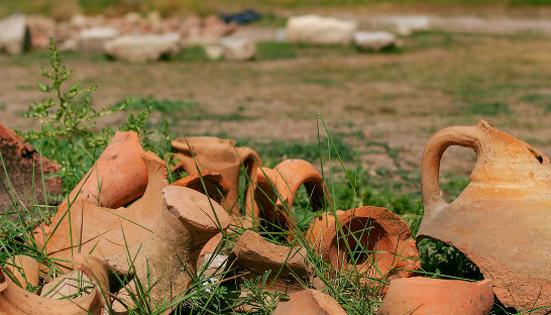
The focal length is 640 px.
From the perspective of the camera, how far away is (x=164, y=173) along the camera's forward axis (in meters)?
2.83

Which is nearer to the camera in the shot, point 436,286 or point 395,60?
point 436,286

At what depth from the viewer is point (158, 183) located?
2.82 metres

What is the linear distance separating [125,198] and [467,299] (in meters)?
1.58

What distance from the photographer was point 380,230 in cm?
287

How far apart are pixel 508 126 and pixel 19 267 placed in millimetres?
5893

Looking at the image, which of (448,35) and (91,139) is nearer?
(91,139)

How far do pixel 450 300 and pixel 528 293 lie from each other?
437mm

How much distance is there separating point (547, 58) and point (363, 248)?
1094 cm

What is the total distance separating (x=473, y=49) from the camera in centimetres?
1347

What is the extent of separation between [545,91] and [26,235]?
8229 mm

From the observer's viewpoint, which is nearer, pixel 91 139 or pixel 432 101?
pixel 91 139

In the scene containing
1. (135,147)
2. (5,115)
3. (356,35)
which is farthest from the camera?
(356,35)

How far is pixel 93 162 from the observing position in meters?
3.51

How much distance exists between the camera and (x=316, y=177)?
323 centimetres

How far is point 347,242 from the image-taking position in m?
2.66

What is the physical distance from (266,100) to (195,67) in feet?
11.6

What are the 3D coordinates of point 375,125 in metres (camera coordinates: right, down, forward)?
(1.11, -0.35, 7.09)

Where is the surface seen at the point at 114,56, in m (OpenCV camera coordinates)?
(-3.18, -2.00, 12.41)

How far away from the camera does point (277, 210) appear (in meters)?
2.97

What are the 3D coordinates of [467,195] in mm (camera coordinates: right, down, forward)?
(820, 161, 2758)

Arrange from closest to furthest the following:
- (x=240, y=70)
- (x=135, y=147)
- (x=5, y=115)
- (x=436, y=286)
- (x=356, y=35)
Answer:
(x=436, y=286) → (x=135, y=147) → (x=5, y=115) → (x=240, y=70) → (x=356, y=35)

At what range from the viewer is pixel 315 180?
3261 mm
